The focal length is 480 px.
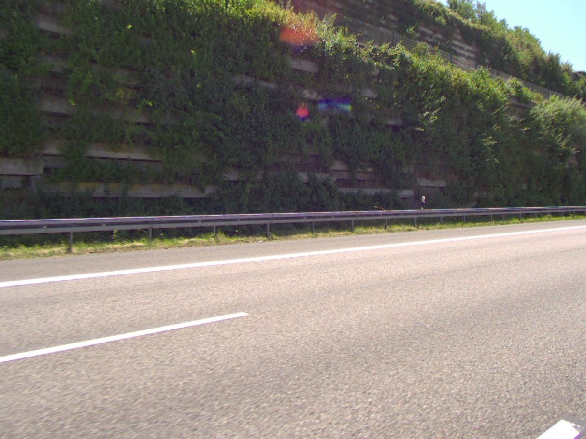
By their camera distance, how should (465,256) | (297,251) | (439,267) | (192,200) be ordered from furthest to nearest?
1. (192,200)
2. (297,251)
3. (465,256)
4. (439,267)

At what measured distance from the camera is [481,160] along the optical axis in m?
28.6

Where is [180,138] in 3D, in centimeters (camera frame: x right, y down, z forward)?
(-390, -271, 1663)

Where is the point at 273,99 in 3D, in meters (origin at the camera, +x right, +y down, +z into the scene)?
(-0.80, -4.77, 19.51)

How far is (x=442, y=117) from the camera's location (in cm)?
2715

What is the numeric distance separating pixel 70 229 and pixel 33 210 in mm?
3094

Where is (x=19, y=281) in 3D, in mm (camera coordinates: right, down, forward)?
(-4610, 999, 8241)

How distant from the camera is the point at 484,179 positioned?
29.1m

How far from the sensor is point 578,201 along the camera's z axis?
3762cm

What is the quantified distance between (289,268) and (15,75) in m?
9.93

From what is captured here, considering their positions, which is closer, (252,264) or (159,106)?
(252,264)

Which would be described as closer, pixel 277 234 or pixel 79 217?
pixel 79 217

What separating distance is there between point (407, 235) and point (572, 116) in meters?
31.2

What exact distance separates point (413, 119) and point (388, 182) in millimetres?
3851

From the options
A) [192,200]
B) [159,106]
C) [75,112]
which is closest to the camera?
[75,112]

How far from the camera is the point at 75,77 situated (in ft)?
48.0

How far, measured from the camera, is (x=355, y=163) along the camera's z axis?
72.7 feet

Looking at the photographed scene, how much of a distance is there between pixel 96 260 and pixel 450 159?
21878 mm

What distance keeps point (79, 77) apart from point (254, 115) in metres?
6.53

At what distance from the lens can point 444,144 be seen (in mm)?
27068

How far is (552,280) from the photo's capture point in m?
8.23

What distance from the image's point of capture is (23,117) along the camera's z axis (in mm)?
13495

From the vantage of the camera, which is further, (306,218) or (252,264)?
(306,218)
